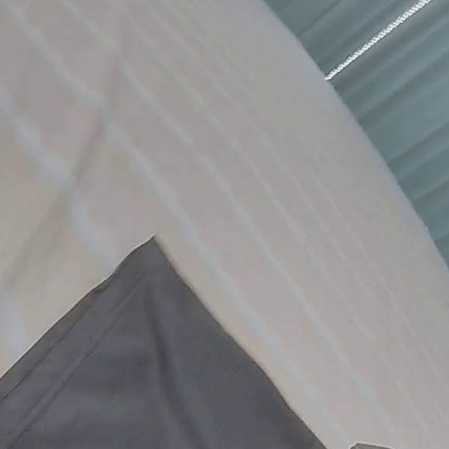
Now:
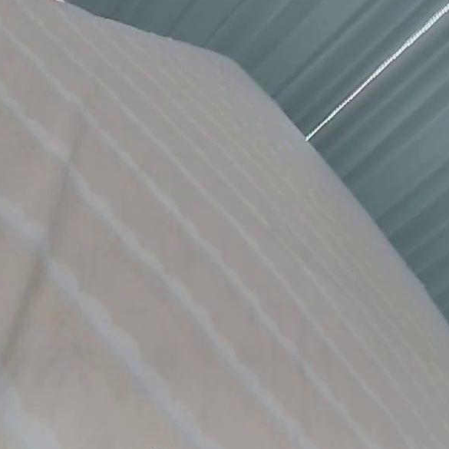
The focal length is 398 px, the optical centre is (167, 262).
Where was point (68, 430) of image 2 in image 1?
[124, 240]
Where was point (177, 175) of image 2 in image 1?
[207, 81]
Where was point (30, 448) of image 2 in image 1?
[96, 246]
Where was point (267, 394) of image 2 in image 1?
[277, 260]
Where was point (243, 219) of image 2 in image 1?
[263, 127]
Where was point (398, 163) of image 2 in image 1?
[414, 110]
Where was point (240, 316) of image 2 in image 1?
[257, 197]
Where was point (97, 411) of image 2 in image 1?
[145, 233]
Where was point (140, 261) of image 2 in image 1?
[178, 137]
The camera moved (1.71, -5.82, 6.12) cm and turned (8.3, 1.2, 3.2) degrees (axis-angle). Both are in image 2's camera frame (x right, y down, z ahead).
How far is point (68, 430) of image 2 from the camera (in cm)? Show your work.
In image 1: (124, 240)
Lens distortion: too large to triangulate
Depth by eye ≈ 18.3 cm
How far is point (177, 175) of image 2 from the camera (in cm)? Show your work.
In image 1: (207, 81)
Lens distortion: too large to triangulate
Depth by eye ≈ 40.9 cm
